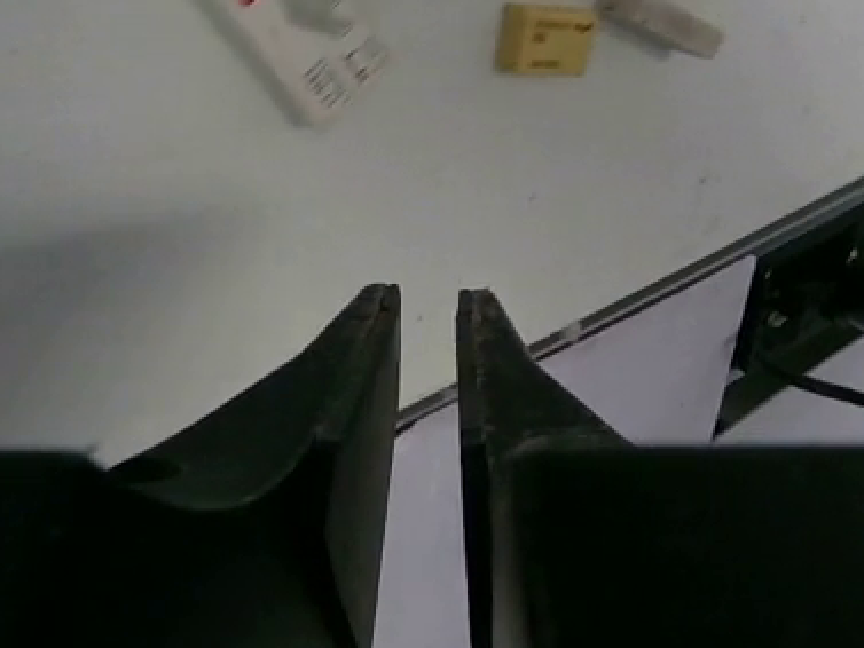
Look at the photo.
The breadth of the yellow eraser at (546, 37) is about 0.022 m.
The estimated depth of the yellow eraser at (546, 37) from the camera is 0.290 m.
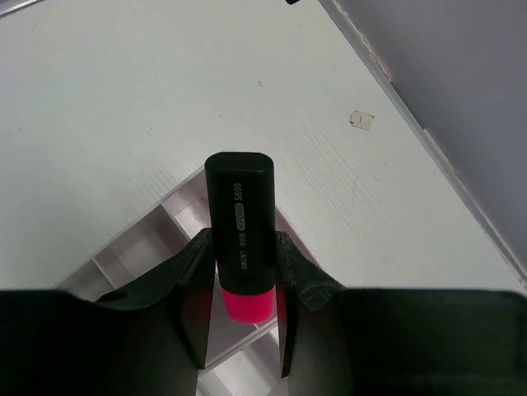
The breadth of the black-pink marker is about 0.025 m.
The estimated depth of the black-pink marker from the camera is 0.117 m.
